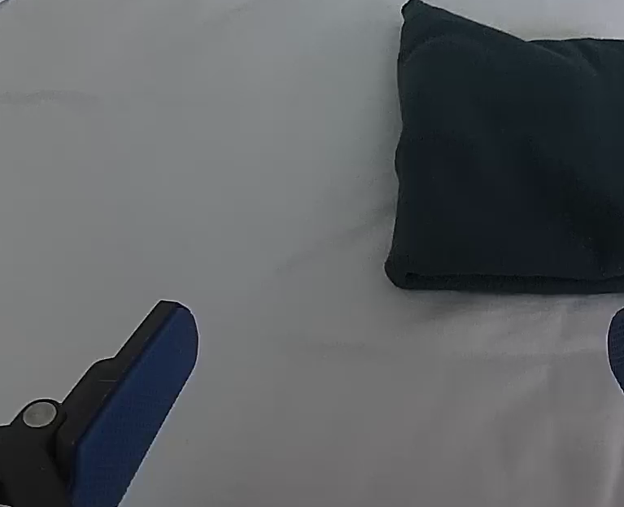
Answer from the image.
Which is farther from the spot the photo was taken from, the spot at (243, 87) or the spot at (211, 315)?
A. the spot at (211, 315)
B. the spot at (243, 87)
B
Let me know the depth of the spot at (26, 198).
A. 0.39m
B. 0.20m
A
Quick one: depth of the spot at (259, 425)?
A. 0.51m
B. 1.00m
C. 0.26m
C
Work out how far the spot at (361, 441) is from the spot at (429, 190).
A. 0.15m
B. 0.02m
C. 0.07m
D. 0.04m
A
How much is the distance from the spot at (211, 315) to the spot at (243, 87)?
A. 0.11m
B. 0.23m
B
the spot at (2, 133) further from lens than the spot at (361, 441)
A. Yes
B. No
A
does the spot at (429, 190) exceed 0.5m in distance from the camera
A. Yes
B. No
B
